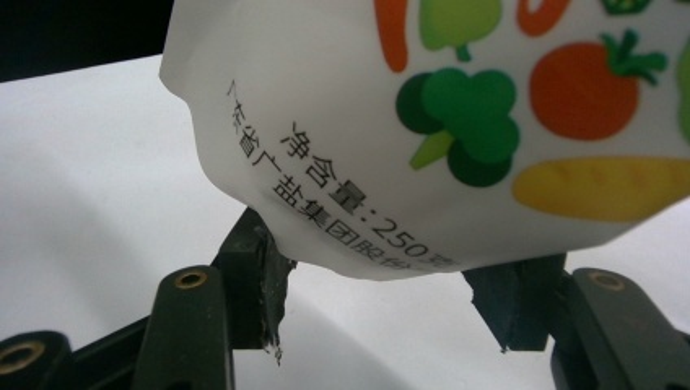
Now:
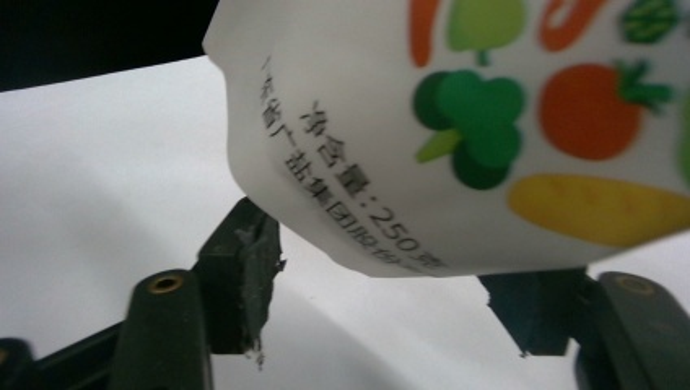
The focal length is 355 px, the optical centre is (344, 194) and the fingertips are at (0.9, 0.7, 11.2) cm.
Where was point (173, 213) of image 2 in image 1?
[153, 220]
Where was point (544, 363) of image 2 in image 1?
[522, 359]
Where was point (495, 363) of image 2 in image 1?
[478, 359]
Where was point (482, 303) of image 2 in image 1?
[466, 301]
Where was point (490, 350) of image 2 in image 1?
[472, 346]
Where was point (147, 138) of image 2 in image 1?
[127, 137]
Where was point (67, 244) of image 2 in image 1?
[39, 253]
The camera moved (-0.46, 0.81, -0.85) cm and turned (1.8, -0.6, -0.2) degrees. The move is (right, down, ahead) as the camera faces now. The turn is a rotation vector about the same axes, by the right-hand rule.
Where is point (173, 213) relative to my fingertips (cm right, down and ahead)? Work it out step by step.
In image 1: (153, 220)
Lens distortion: small
With the camera's turn undone = (153, 220) rotated by (-1.8, 0.6, 0.2) degrees = (157, 230)
Shift in y = 230 - 213 = 17 px
Pixels from centre = 230 - 194 = 36 px
Depth = (focal length * move down - pixels from centre * move ahead) / shift = (355 * 0.81 - 36 * (-0.85)) / 17 = (287.55 - (-30.6)) / 17 = 318.15 / 17 = 18.7 cm
Right of the camera = (x - centre x) * depth / focal length = (173 - 344) * 18.7 / 355 = -9.0 cm
Down from the camera = (y - centre y) * depth / focal length = (213 - 194) * 18.7 / 355 = 1.0 cm
Offset = (right, down, depth) - fingertips = (-9.0, 1.0, 18.7) - (0.9, 0.7, 11.2) = (-9.9, 0.3, 7.5) cm
Is that point where the fingertips would close? no
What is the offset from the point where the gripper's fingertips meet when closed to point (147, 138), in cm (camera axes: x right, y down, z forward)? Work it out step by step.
In image 1: (127, 137)
Lens distortion: small
With the camera's turn undone = (127, 137) rotated by (-1.8, 0.6, 0.2) degrees = (133, 148)
Shift in x = 133 - 147 = -14 px
Pixels from centre = 133 - 344 = -211 px
Depth = (focal length * move right - pixels from centre * move ahead) / shift = (355 * (-0.46) - (-211) * (-0.85)) / (-14) = (-163.3 - 179.35) / (-14) = -342.65 / (-14) = 24.5 cm
Right of the camera ≈ -13.8 cm
Down from the camera ≈ -3.9 cm
Offset = (right, down, depth) - fingertips = (-13.8, -3.9, 24.5) - (0.9, 0.7, 11.2) = (-14.7, -4.6, 13.3) cm
Is that point where the fingertips would close? no
